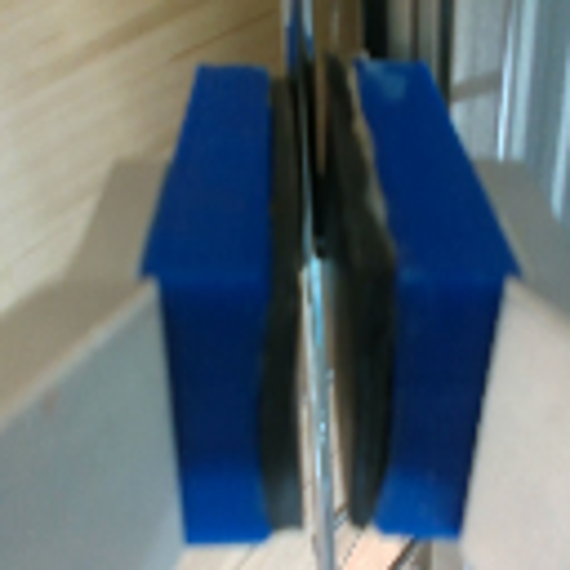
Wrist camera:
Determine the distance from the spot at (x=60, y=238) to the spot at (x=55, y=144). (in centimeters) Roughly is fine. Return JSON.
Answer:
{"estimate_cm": 2}
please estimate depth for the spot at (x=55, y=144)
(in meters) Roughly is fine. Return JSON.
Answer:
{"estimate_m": 0.15}
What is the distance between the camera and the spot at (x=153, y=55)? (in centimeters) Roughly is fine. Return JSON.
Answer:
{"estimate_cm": 17}
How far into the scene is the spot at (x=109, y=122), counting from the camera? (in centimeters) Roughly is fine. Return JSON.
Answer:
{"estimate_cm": 16}
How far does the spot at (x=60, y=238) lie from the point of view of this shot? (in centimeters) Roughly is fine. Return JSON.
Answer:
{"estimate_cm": 16}
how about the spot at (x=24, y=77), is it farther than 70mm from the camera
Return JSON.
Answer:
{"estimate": true}
